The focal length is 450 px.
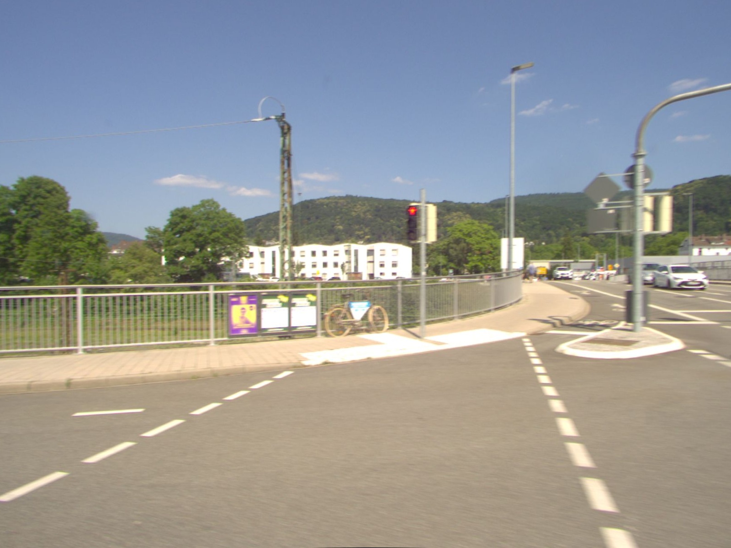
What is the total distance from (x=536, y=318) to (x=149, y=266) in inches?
3115

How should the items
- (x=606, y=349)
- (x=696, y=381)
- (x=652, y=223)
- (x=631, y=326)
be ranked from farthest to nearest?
(x=631, y=326)
(x=652, y=223)
(x=606, y=349)
(x=696, y=381)

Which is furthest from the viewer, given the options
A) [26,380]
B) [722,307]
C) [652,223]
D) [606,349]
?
[722,307]

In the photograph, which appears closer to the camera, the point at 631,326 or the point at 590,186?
the point at 590,186

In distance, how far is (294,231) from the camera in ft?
65.0

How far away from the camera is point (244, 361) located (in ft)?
25.6

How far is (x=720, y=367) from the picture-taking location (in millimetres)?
7098

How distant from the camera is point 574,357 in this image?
8.16m

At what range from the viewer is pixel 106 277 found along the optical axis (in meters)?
79.0

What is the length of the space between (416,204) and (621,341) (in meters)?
5.20

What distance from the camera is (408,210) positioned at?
414 inches

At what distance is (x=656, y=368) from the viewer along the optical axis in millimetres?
7150

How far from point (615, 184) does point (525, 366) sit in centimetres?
583

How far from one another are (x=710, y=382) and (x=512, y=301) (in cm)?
1125

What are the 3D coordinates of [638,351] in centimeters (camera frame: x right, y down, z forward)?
(500, 136, 816)

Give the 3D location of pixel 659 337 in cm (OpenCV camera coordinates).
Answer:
(643, 134, 975)

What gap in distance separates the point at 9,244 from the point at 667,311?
97071mm

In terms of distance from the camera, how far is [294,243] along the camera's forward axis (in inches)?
784

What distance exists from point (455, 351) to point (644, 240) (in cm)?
526

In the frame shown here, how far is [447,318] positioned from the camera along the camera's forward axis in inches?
525

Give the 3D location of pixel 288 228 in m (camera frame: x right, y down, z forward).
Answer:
(-3.33, -1.90, 19.45)

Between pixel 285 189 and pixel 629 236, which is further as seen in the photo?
pixel 285 189

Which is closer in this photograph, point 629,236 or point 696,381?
point 696,381
